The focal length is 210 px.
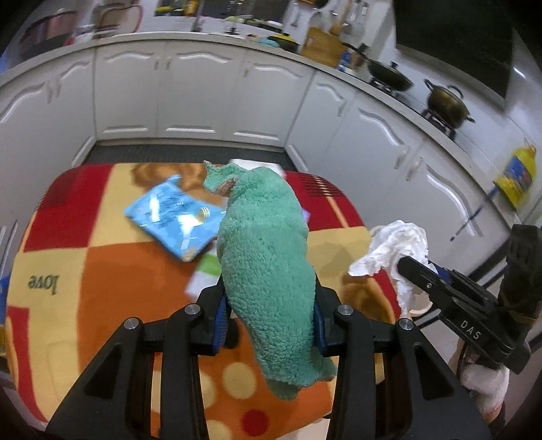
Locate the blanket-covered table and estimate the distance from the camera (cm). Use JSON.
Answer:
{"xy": [112, 271], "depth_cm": 17.6}

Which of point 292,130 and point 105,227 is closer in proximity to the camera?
point 105,227

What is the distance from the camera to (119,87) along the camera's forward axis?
781 millimetres

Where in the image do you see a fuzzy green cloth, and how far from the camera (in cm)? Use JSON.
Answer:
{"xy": [267, 257], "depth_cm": 8.1}

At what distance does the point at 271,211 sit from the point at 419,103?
1496 millimetres

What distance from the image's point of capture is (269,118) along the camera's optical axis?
1.292 m

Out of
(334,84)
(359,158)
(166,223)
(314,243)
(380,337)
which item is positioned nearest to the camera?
(380,337)

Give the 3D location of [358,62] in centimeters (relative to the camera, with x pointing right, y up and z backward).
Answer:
(67.3, 118.5, -110.8)

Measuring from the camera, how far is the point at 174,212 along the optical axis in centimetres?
21.5

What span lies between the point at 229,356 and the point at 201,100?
1.292 meters

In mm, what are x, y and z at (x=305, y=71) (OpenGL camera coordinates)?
(237, 950, -1059)

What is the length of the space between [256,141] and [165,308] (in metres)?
1.385

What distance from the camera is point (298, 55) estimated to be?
0.948 meters

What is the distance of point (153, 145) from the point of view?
1.174 m

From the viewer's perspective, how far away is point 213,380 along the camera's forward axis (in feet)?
0.468

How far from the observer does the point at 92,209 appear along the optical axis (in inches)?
8.34

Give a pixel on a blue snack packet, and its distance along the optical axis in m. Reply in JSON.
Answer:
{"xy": [172, 216], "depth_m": 0.213}

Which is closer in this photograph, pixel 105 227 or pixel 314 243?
pixel 105 227

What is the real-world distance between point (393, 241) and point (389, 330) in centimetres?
11.0

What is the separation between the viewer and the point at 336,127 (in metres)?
0.964
